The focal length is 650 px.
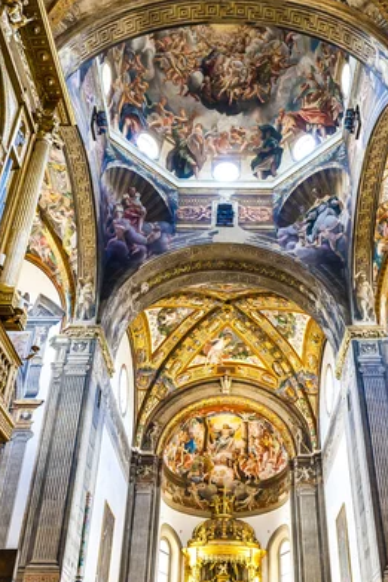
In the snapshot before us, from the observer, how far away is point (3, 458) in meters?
18.9

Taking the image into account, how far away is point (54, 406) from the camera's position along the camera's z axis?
1767 cm

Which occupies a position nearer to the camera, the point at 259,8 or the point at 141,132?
the point at 259,8

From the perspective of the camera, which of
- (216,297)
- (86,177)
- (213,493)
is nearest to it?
(86,177)

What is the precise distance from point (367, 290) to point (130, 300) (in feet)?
23.5

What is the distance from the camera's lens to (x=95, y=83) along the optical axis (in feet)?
57.1

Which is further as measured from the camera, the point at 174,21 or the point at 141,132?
the point at 141,132

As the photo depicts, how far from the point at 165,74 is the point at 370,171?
7499 millimetres

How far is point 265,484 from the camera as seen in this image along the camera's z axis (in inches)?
1202

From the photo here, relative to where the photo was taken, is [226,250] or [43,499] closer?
[43,499]

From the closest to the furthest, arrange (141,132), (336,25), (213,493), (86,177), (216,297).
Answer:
(336,25), (86,177), (141,132), (216,297), (213,493)

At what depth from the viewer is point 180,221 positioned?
20666mm

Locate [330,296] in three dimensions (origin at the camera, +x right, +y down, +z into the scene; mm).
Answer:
(4067, 151, 19170)

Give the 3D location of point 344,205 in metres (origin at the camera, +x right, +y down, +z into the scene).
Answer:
(4.53, -2.58, 19.29)

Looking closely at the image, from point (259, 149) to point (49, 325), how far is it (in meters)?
9.05

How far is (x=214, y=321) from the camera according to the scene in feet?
84.8

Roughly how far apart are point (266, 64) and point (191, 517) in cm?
2053

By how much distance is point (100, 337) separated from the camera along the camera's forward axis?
18488mm

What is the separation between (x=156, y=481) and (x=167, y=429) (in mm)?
2310

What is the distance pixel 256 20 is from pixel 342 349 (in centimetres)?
966

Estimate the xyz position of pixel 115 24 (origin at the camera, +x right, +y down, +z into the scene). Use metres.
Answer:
(-1.71, -5.78, 13.88)

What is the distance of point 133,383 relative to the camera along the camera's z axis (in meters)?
26.1

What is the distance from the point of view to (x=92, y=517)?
18.4 metres
